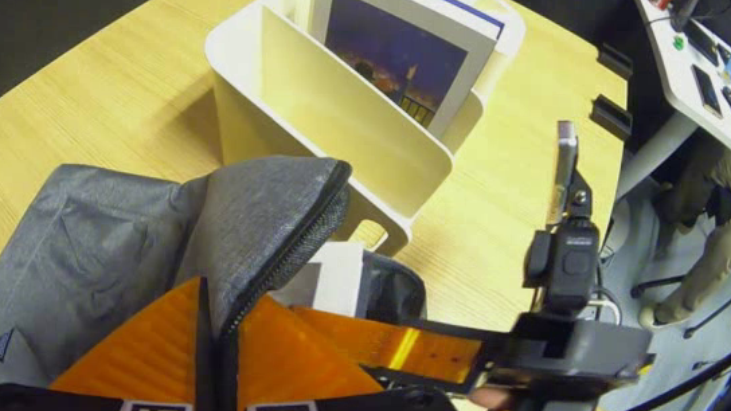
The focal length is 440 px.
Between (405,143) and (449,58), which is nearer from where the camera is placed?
(449,58)

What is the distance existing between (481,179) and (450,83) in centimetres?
21.7

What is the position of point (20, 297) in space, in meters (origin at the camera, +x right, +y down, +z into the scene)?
(-0.313, 0.125, 0.313)

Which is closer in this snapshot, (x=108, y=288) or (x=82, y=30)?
(x=108, y=288)

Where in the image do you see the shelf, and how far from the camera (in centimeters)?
[317,106], 45.3 centimeters

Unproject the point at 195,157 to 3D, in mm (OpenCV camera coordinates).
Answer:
(-193, -60, 460)

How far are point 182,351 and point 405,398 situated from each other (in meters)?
0.056

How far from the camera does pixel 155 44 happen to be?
0.511m

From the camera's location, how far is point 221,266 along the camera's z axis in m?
0.141

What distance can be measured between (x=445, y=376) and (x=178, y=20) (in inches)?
24.48

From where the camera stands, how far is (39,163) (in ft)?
1.297

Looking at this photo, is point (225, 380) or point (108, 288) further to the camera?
point (108, 288)

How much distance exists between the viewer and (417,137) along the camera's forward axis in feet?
1.304

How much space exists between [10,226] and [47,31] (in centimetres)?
29.9

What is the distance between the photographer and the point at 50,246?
34.4cm

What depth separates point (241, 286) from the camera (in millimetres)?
129

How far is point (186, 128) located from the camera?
1.553 feet

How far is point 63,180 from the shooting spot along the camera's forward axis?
373 mm
